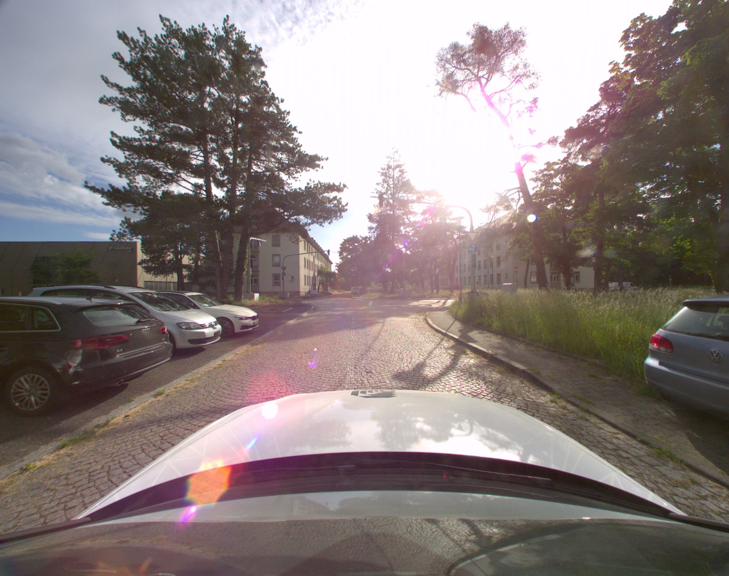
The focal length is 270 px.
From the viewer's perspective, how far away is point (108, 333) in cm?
373

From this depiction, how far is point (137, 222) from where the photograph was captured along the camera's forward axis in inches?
677

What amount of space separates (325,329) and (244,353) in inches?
145

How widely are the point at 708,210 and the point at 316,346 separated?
22.5m

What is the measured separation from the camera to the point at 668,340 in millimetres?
3096

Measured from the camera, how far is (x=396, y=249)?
45066 millimetres

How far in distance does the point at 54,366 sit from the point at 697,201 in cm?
2846

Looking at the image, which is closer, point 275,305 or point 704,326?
point 704,326

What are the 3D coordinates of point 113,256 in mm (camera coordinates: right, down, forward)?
(-45242, -5287, 48166)

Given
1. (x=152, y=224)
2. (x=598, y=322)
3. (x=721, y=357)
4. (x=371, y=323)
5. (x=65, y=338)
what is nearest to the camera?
(x=721, y=357)

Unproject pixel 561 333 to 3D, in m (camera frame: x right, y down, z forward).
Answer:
(4.37, 1.05, 6.20)

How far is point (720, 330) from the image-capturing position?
2953 mm

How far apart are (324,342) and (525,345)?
5.22 meters

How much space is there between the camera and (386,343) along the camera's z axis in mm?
7572

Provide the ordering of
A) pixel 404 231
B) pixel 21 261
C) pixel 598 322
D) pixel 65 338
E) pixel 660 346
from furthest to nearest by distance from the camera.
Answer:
pixel 21 261 > pixel 404 231 > pixel 598 322 > pixel 65 338 > pixel 660 346

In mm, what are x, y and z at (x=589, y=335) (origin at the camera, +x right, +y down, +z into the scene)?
(4354, 957, 5396)

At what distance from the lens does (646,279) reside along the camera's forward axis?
76561 millimetres

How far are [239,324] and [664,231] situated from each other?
23786 millimetres

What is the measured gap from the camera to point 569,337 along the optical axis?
5.89 meters

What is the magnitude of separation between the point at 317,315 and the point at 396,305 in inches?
391

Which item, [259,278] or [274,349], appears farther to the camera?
[259,278]

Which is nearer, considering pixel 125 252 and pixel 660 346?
pixel 660 346

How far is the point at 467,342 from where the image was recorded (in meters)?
7.33
